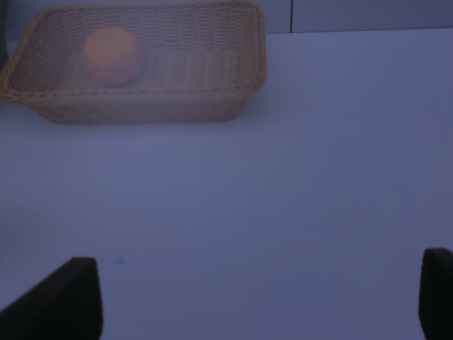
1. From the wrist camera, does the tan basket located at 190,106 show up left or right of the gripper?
left
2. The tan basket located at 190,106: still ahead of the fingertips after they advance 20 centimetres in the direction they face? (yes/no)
Yes
